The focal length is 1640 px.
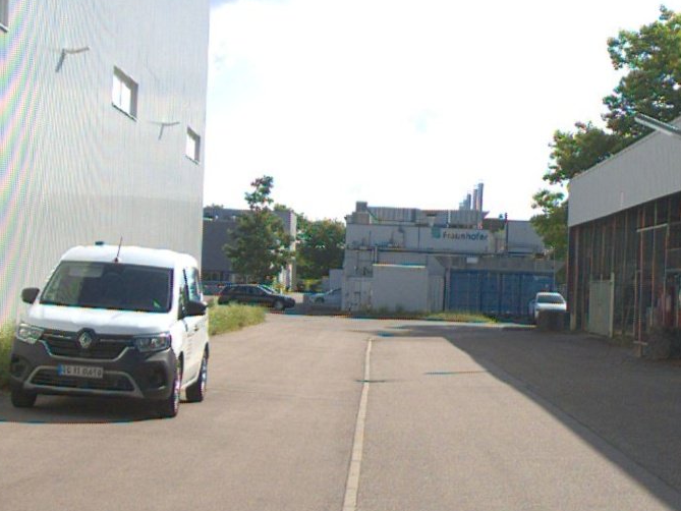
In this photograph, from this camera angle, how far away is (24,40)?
32.1 meters

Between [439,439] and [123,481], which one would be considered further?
[439,439]

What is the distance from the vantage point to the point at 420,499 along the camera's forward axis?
1230 centimetres

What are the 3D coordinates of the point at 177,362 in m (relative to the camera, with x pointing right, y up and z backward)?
(-1.77, -1.11, -17.99)

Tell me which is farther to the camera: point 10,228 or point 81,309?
point 10,228

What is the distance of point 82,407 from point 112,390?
5.36 feet

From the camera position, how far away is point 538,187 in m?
74.7

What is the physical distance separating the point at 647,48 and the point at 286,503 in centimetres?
6306

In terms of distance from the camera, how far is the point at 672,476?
13.5m

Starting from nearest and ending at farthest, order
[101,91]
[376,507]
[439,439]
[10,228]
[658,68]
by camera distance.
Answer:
[376,507] < [439,439] < [10,228] < [101,91] < [658,68]

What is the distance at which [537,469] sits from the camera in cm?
1405

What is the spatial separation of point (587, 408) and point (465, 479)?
784 centimetres

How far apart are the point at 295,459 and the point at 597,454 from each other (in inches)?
112

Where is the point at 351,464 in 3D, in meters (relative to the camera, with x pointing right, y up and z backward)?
(0.10, -1.77, -14.52)

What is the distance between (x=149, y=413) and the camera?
18.7 metres

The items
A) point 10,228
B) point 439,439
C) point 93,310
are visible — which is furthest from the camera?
point 10,228

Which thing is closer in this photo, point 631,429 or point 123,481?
point 123,481

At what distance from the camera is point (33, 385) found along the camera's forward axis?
17.5 m

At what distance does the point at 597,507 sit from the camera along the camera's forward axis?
11.7 metres

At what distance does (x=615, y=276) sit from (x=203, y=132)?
721 inches

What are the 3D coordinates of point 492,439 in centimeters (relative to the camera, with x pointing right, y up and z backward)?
(158, -182, -1699)

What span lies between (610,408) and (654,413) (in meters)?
1.08

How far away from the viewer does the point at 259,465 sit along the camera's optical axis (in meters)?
14.1
